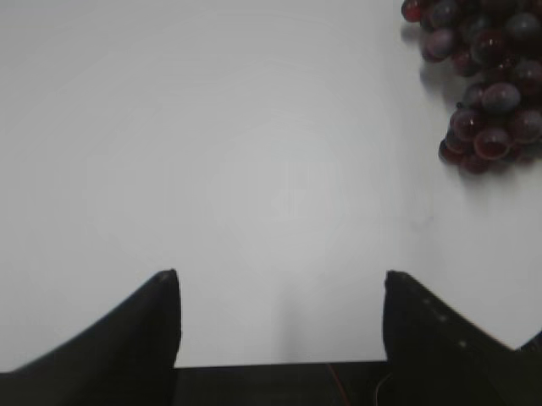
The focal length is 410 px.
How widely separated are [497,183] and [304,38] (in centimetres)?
17.9

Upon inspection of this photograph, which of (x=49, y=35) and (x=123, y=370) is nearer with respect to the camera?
(x=123, y=370)

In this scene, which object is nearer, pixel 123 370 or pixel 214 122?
pixel 123 370

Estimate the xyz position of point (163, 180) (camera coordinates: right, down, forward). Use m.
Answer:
(-0.083, -0.008, 0.316)

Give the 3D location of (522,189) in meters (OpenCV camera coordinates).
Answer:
(0.175, -0.001, 0.295)

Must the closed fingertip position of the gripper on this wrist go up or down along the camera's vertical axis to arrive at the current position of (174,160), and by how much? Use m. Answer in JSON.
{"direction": "up", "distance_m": 0.056}

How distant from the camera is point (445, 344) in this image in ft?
0.264

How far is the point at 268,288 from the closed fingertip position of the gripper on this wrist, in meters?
0.178

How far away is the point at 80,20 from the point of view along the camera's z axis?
350mm

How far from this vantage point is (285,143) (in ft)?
1.024

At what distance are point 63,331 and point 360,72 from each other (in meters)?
0.290

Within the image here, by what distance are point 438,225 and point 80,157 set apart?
273 mm

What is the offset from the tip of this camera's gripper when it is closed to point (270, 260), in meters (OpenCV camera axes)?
(-0.004, 0.017, 0.177)

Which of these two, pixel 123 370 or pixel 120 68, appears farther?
pixel 120 68

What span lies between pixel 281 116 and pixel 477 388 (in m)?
0.266

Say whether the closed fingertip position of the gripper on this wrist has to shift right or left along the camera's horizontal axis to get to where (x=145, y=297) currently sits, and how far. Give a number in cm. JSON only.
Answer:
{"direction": "left", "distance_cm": 3.3}

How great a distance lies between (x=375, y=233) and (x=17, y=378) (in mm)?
256

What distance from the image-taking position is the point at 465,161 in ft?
0.925

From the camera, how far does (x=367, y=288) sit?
0.953 ft

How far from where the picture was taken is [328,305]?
0.290m

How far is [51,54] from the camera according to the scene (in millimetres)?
346

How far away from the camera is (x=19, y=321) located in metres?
0.306

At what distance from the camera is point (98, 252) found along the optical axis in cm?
31.2

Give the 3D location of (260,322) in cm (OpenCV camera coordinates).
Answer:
(-0.9, 9.2, 29.1)

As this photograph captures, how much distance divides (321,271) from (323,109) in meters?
0.121
